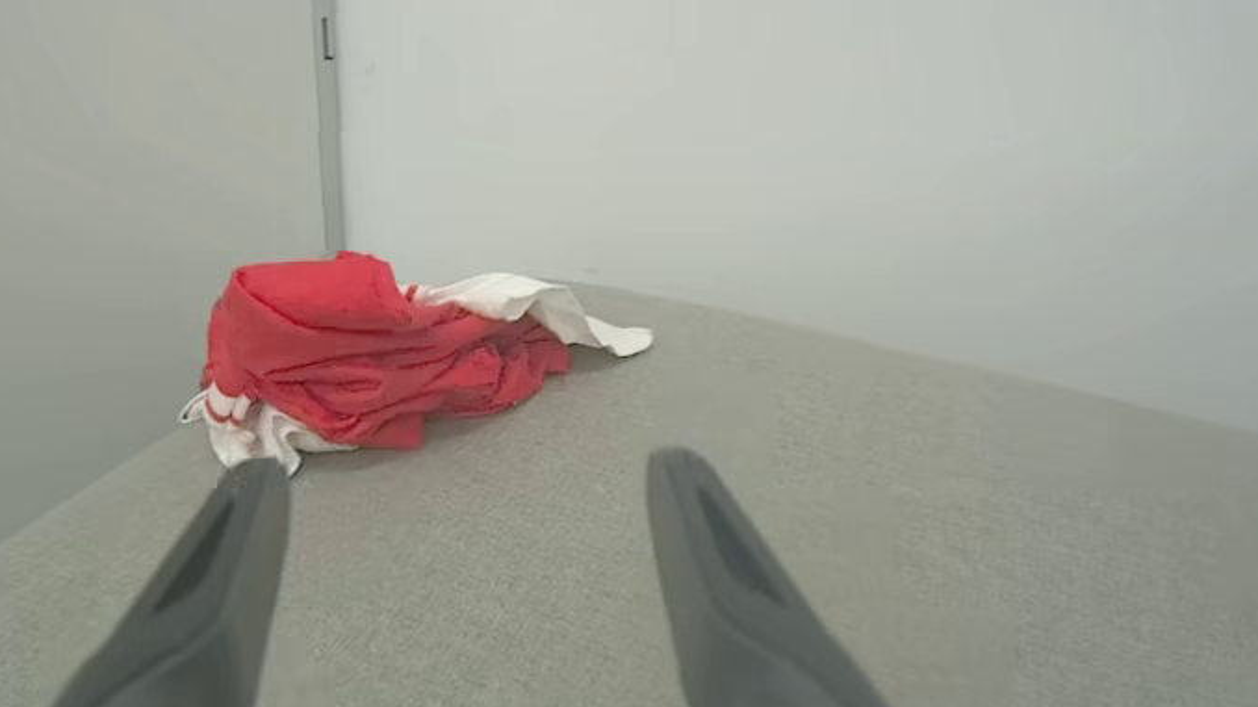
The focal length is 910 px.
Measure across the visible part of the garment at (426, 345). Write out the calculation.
Real size ≈ 18.9 cm
Edge pixels: (203, 376), (602, 322)
Size in pixels = √((602 − 203)² + (376 − 322)²) = 403 px
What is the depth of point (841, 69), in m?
0.653
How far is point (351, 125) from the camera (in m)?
0.872
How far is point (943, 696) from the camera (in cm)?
27.6
